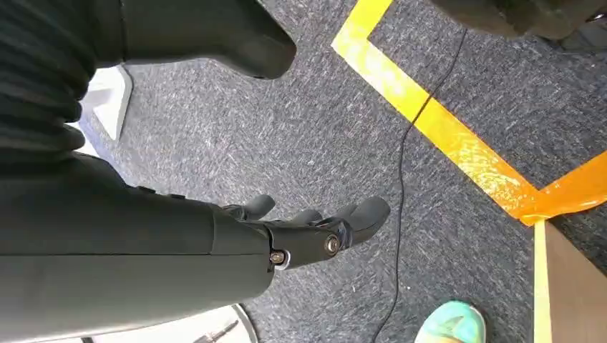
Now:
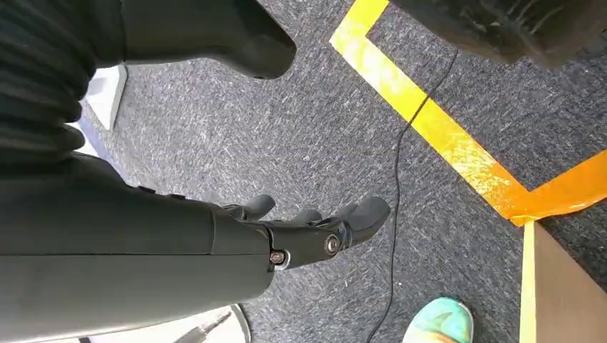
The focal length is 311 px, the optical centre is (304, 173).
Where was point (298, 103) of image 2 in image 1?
[301, 108]
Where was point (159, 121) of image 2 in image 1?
[164, 130]
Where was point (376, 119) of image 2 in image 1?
[380, 121]
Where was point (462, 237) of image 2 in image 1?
[471, 238]
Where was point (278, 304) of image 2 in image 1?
[286, 311]
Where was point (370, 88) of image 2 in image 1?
[373, 90]
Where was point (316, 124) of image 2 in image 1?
[320, 128]
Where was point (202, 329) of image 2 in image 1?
[209, 337]
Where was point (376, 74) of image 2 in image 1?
[379, 76]
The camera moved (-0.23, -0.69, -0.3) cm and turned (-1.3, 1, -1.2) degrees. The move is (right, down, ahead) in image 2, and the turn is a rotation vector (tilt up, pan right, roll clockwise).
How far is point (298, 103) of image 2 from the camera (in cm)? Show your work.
In image 1: (301, 108)
Lens distortion: small
Without the rotation = (301, 108) rotated by (1.3, -1, 1.2) degrees = (297, 100)
Shift in y = 100 - 103 = -3 px, too small to triangulate
Depth by eye: about 81.8 cm
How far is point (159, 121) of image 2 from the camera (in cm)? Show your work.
In image 1: (164, 130)
Lens distortion: small
Without the rotation = (164, 130) rotated by (1.3, -1, 1.2) degrees = (158, 119)
Shift in y = 119 - 121 = -2 px, too small to triangulate
Depth by eye: about 121.3 cm
